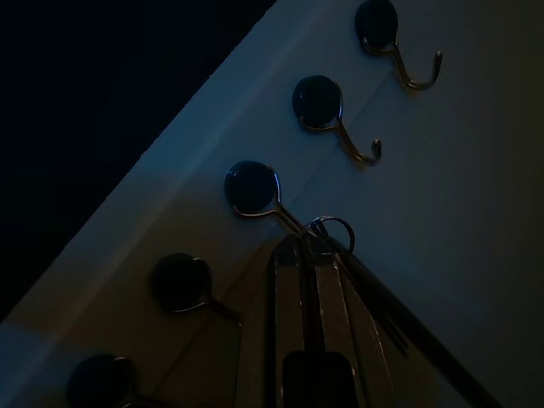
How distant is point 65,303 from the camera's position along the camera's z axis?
4.15 inches

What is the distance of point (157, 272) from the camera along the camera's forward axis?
4.38 inches

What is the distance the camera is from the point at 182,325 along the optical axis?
4.51 inches

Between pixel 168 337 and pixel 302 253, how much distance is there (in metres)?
0.06

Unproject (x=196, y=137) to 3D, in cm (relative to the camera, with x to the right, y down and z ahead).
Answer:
(-2.5, -2.2, 11.4)

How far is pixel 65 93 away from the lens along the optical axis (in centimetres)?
10.4

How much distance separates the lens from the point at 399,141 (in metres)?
0.14

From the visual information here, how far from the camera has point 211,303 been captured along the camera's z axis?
117 mm

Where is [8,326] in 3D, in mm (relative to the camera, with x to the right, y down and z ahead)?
(-79, 37, 101)

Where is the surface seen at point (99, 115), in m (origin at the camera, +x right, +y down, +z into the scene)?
(-0.055, -0.028, 0.107)

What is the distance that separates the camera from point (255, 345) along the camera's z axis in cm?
7.0

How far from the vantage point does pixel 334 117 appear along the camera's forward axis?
128 mm

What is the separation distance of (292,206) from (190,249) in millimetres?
39

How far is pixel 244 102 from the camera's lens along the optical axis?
0.389ft

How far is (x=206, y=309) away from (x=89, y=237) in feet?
0.15

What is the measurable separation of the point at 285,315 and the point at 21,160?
9.2cm

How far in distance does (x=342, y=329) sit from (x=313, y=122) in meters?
0.08
